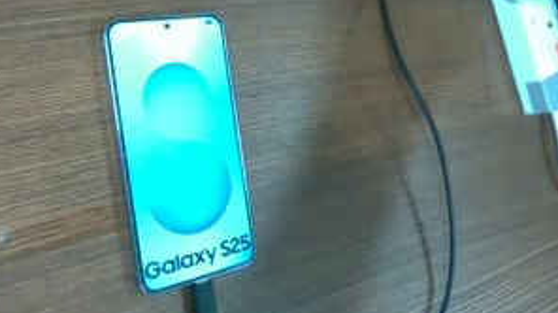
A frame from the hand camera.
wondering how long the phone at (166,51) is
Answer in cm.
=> 14.3 cm
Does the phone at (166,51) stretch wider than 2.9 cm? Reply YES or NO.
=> YES
